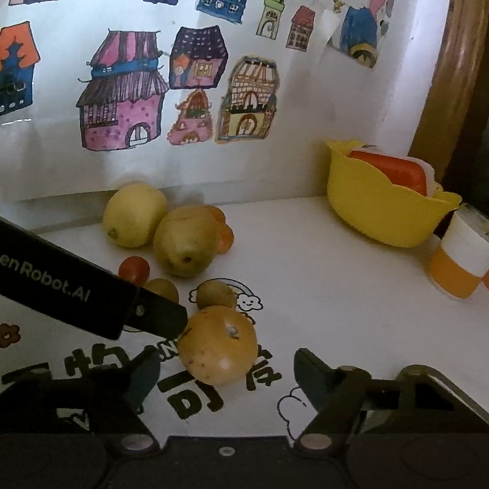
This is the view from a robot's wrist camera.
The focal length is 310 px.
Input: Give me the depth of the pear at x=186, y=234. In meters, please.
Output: I'd say 0.222 m.
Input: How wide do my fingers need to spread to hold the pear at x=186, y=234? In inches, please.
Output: About 2.0 in, judging by the image.
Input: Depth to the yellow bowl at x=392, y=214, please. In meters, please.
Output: About 0.321 m.
